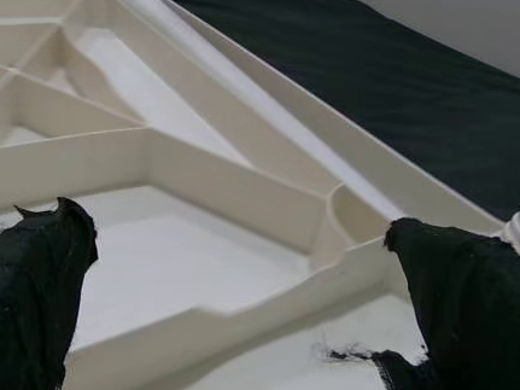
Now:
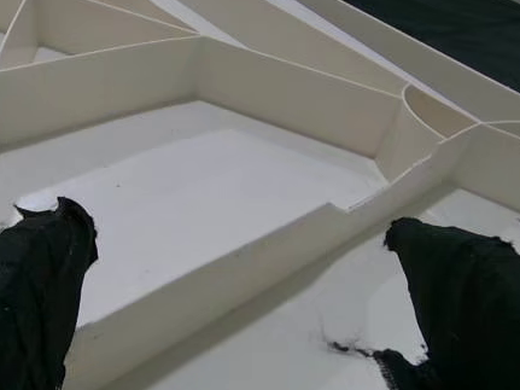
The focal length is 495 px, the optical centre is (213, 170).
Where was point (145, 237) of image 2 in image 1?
hidden
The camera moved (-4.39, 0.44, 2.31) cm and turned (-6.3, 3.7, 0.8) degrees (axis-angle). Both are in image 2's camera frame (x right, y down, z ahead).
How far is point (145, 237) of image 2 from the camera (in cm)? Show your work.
In image 1: hidden, so can't triangulate
Estimated depth ~ 17.8 cm
